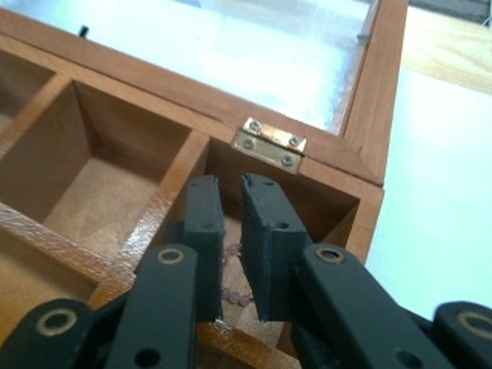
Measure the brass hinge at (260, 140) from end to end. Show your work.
Real size: about 2.6 cm
Edges: (238, 132), (302, 157)
Size in the image = sqrt((302 - 238)^2 + (157 - 132)^2) = 69 px
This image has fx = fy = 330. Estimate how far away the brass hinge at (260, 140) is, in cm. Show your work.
Depth = focal length * real size / size in the image = 330 * 2.6 / 69 = 12.4 cm
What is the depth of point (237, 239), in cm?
15.4
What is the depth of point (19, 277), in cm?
14.8
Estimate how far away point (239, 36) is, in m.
0.217
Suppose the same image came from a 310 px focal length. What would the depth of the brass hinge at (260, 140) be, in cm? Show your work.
Depth = focal length * real size / size in the image = 310 * 2.6 / 69 = 11.7 cm
